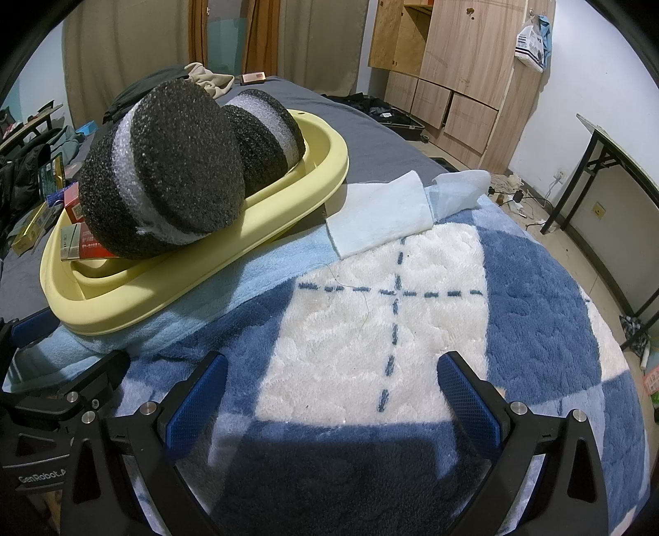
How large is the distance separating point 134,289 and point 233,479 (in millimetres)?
87

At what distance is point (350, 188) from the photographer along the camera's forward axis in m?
0.168

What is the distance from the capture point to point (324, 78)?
4.835ft

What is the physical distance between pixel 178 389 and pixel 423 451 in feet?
0.305

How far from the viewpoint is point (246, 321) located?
0.373 ft

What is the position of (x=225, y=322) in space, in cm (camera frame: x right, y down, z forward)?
(-5.0, 1.9, 11.3)

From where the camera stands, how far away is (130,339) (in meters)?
0.091

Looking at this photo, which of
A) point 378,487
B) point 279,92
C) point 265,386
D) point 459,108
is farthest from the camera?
point 459,108

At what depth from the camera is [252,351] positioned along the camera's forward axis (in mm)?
105

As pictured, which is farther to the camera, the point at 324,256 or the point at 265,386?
the point at 324,256

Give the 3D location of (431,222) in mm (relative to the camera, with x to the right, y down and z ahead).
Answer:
(66, -39, 155)

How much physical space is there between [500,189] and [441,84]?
821 mm

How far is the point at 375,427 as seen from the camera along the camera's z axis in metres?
0.086

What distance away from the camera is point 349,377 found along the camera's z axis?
99mm

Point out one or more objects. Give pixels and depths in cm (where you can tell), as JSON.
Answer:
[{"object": "pale blue cloth", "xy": [379, 215], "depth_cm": 15.6}, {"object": "blue-and-white blanket", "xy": [412, 322], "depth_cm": 11.4}, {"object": "folding table", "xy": [625, 158]}]

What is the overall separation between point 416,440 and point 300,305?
0.079m

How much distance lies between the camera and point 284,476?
0.073 m

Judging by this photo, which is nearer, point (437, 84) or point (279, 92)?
point (279, 92)
